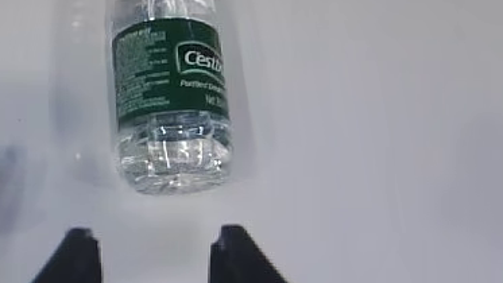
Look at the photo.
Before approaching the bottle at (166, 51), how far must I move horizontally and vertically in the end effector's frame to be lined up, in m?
right by 0.011 meters / down by 0.041 meters
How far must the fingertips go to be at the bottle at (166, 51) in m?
0.226 meters
